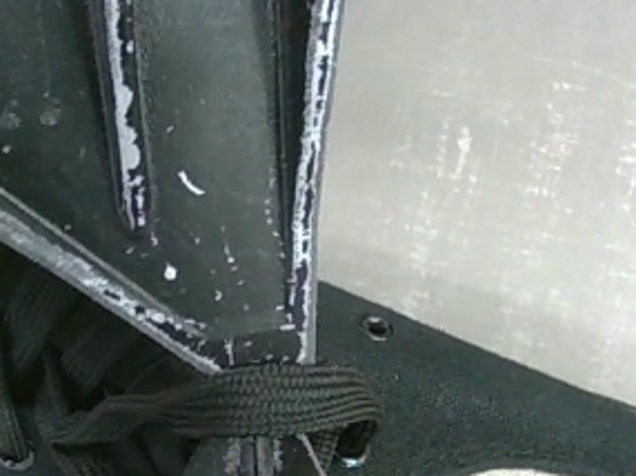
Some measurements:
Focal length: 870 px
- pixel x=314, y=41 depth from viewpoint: 10.0 cm
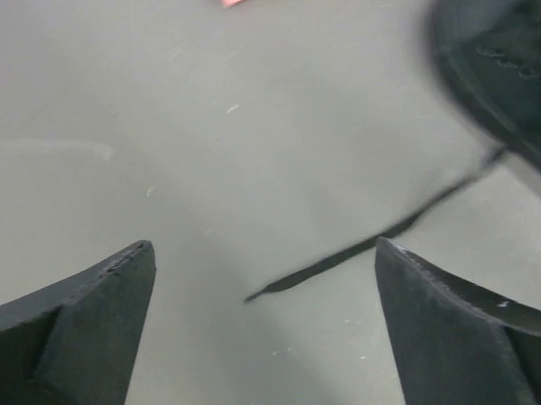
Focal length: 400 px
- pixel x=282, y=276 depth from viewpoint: 32.2 cm
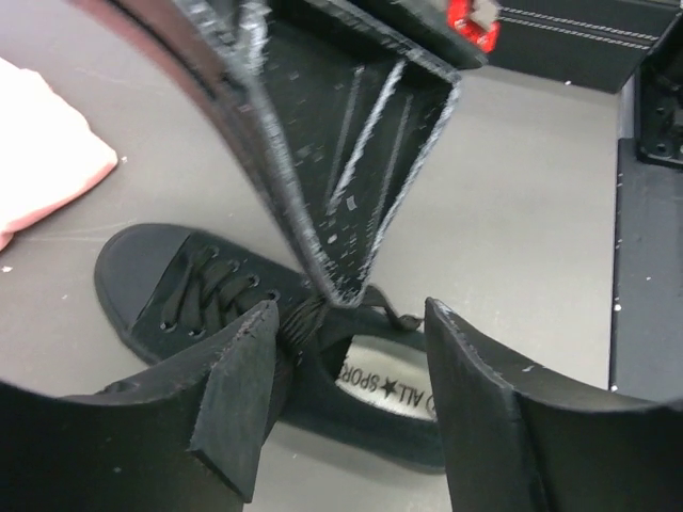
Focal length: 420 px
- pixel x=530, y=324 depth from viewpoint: 26.7 cm
